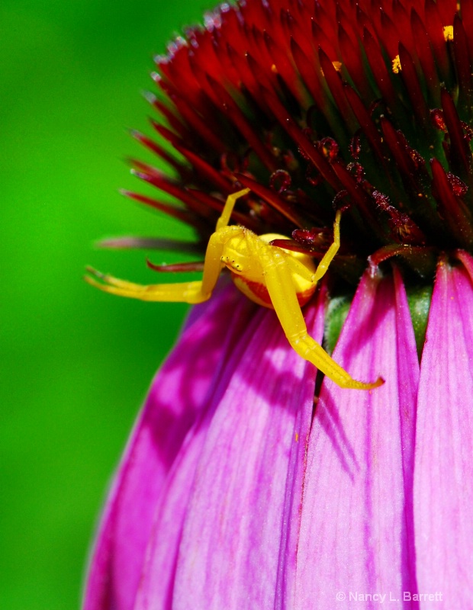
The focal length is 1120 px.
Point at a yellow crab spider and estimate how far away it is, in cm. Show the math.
Position in the image: (255, 282)
Opposite edges: (90, 268), (383, 380)
Apparent size = sqrt((383 - 90)^2 + (380 - 268)^2) = 314 px
Actual size: about 1.8 cm
Distance = focal length * actual size / apparent size = 1120 * 1.8 / 314 = 6.4 cm
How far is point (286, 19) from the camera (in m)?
0.070
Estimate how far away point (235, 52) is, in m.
0.072
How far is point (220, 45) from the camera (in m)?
0.074
